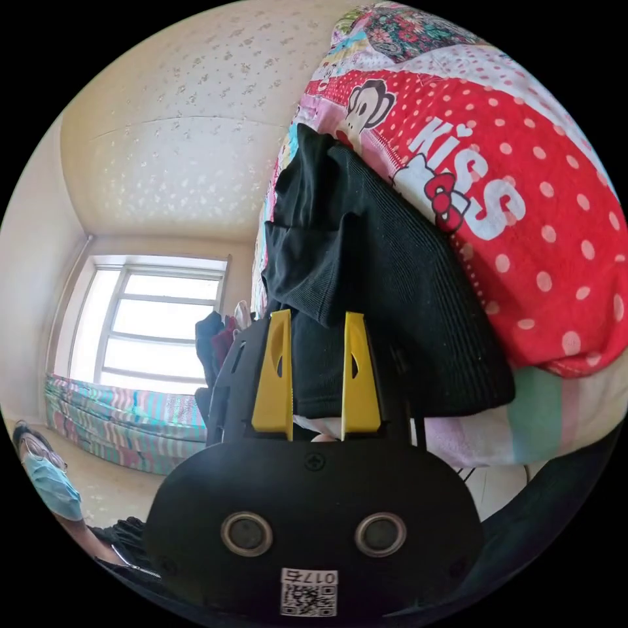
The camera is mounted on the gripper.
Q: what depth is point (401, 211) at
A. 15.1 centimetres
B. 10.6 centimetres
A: B
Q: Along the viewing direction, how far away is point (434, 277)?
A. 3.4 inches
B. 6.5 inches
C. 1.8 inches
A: A
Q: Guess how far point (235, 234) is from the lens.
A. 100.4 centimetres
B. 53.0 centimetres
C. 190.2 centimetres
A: C
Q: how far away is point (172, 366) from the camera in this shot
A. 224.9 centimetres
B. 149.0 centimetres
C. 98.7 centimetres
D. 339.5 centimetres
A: B
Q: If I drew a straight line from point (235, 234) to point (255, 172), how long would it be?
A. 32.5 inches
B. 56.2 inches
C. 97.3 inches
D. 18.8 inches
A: A
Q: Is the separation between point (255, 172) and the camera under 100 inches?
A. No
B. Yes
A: B
